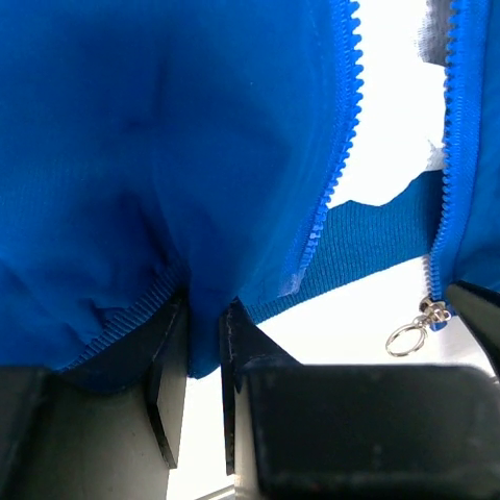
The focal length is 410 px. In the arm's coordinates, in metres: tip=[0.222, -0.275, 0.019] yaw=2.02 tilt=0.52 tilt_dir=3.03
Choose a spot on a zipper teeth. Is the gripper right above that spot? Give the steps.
Zipper teeth: pixel (344, 46)
Where the gripper would land: (204, 299)
Gap right in the image ≈ 0.039 m
Gap up in the image ≈ 0.082 m
Image right, in the arm's axes = (cos(yaw), sin(yaw)) = (cos(2.02), sin(2.02)) = (-0.434, 0.901)
Image up, in the arm's axes = (-sin(yaw), cos(yaw)) = (-0.901, -0.434)
Move = gap right × image right + gap up × image up = 0.039 × (-0.434, 0.901) + 0.082 × (-0.901, -0.434) = (-0.091, 0.000) m
Goal = tip + move = (0.222, -0.275) + (-0.091, 0.000) = (0.131, -0.275) m
Length of the move = √((-0.091)² + 0.000²) = 0.091 m
Lined up (within 0.02 m)? 0.091 ≥ 0.02, so no
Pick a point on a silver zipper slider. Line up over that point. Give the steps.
Silver zipper slider: pixel (436, 313)
Where the gripper would land: (204, 299)
Gap right in the image ≈ 0.114 m
Gap up in the image ≈ -0.030 m
Image right, in the arm's axes = (cos(yaw), sin(yaw)) = (cos(2.02), sin(2.02)) = (-0.434, 0.901)
Image up, in the arm's axes = (-sin(yaw), cos(yaw)) = (-0.901, -0.434)
Move = gap right × image right + gap up × image up = 0.114 × (-0.434, 0.901) + (-0.030) × (-0.901, -0.434) = (-0.022, 0.116) m
Goal = tip + move = (0.222, -0.275) + (-0.022, 0.116) = (0.200, -0.159) m
Length of the move = √((-0.022)² + 0.116²) = 0.118 m
Lined up before the move (within 0.02 m)? 0.118 ≥ 0.02, so no
